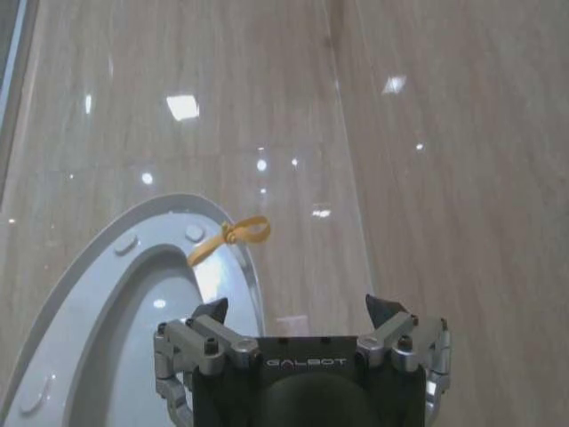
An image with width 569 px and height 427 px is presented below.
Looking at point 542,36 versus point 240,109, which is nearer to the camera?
point 542,36

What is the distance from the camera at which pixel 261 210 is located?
2.728 feet

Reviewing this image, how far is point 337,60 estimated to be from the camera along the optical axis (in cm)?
97.2

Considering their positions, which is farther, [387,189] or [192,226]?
[387,189]

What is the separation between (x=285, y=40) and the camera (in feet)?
3.378

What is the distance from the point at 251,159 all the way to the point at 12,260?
2.236 ft

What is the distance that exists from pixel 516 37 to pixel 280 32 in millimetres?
878

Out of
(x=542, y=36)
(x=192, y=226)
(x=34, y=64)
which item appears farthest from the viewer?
(x=34, y=64)

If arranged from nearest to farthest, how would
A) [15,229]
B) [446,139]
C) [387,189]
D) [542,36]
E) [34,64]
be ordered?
[542,36] < [446,139] < [387,189] < [15,229] < [34,64]

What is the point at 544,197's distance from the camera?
26.8 cm

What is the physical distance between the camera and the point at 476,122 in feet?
1.151

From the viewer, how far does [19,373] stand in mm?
416

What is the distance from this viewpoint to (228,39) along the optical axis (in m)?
1.018

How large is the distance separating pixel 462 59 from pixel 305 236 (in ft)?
1.701

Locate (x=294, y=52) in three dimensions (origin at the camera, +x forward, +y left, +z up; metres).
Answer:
(1.014, -0.023, 0.446)

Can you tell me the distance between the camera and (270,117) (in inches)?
36.84

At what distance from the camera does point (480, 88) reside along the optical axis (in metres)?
0.341

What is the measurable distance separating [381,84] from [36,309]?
3.089 ft

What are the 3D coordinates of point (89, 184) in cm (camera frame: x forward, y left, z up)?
(84.2, 59.4, 7.9)

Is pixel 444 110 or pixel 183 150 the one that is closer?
pixel 444 110

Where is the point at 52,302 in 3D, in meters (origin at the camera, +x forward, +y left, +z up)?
(0.476, 0.399, -0.105)

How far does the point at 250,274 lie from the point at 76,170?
71.6cm

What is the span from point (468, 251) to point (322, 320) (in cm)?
42.7
